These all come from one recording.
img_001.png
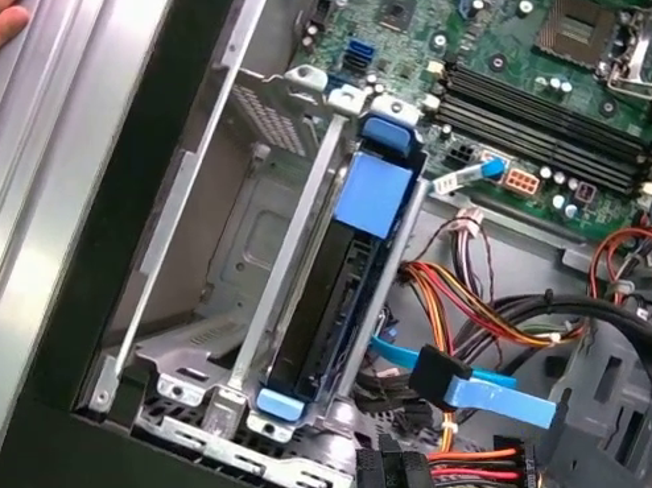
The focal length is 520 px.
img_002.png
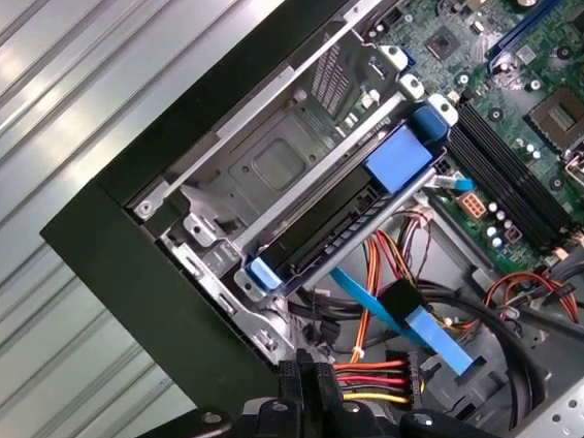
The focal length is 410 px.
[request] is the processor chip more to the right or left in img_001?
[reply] Right
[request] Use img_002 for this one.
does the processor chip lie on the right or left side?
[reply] Right
